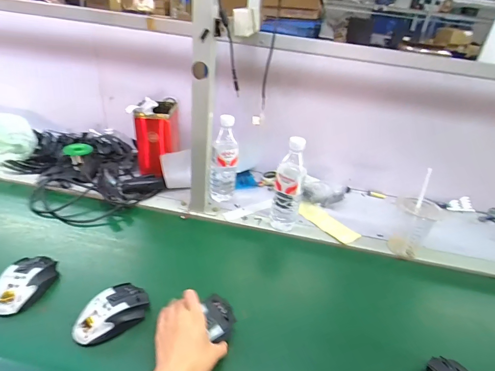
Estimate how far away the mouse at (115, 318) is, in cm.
50.9
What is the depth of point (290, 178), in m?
0.69
